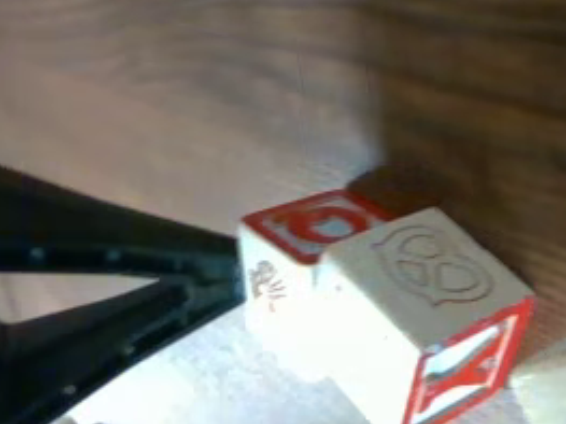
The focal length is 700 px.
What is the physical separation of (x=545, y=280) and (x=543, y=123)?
3.0cm

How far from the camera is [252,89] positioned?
210 mm

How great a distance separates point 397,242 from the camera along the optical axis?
136 millimetres

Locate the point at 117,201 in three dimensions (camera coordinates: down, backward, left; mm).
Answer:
(-4, -369, 79)

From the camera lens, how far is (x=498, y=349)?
0.131 metres

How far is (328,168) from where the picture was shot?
18.5cm

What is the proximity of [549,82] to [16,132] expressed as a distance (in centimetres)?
49.7

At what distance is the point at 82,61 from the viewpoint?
0.352 m

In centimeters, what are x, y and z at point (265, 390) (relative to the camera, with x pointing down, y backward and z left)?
(6.8, -26.9, 0.6)

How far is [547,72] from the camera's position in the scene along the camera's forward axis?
0.113m

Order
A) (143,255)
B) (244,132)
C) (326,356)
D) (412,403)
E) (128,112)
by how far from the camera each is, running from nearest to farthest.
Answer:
(412,403) < (326,356) < (143,255) < (244,132) < (128,112)

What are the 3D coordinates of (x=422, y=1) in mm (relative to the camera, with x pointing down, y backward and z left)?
(-41, -136, -27)

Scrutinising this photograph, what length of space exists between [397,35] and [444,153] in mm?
26

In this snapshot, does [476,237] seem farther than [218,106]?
No

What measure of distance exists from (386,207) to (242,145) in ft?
0.239

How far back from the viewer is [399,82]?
149 millimetres

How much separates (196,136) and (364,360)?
5.62 inches

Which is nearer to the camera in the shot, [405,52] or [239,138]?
[405,52]

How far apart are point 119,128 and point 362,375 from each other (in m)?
0.227

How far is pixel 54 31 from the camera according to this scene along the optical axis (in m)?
0.377

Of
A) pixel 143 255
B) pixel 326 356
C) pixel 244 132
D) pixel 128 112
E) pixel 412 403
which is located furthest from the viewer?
pixel 128 112

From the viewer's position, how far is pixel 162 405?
419 mm

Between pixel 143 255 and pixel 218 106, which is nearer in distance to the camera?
pixel 143 255
